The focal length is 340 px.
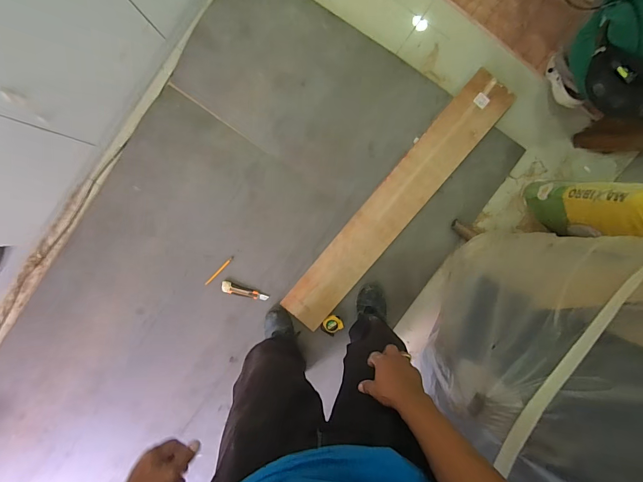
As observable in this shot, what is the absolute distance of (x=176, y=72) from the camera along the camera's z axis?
126.1 cm

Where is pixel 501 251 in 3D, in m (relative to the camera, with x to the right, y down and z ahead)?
(0.569, 0.033, 1.076)

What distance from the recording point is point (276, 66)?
1203 millimetres

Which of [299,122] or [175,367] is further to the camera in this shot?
[175,367]

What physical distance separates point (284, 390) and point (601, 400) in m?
0.549

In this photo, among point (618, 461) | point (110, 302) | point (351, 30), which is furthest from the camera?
point (110, 302)

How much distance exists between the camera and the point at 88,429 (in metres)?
1.380

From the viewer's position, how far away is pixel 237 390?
2.792 ft

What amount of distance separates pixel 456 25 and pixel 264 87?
2.399ft

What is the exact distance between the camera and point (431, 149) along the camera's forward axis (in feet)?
4.022

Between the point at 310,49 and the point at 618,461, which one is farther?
the point at 310,49

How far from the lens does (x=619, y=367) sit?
1.694ft

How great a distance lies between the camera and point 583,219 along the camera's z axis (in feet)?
3.205

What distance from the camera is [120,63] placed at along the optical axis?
1083 mm

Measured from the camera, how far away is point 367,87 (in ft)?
3.913

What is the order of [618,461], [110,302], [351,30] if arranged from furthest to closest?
[110,302], [351,30], [618,461]

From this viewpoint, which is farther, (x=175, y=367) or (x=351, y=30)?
(x=175, y=367)

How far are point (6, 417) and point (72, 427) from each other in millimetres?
262

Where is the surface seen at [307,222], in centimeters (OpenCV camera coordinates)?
(-5.2, -6.8, 127.6)

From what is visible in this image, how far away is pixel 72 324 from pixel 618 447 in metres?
1.648

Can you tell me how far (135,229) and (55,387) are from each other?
0.723 metres

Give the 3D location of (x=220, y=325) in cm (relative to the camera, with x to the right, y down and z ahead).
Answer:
(-39.7, 33.2, 134.1)

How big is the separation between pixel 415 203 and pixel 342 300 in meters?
0.457
